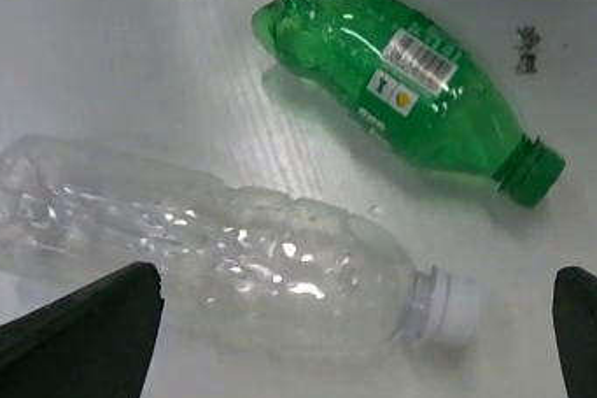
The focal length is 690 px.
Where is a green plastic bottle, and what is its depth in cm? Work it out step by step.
Pixel: (408, 83)
Endpoints: (371, 130), (448, 34)
Span in the image = √((448 - 371)² + (130 - 34)²) = 123 px
Actual span ≈ 5.5 cm
Distance from the camera = focal length × actual span / span in the image = 690 × 5.5 / 123 = 30.9 cm
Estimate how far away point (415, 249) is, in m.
0.338
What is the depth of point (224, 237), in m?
0.280
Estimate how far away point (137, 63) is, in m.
0.352
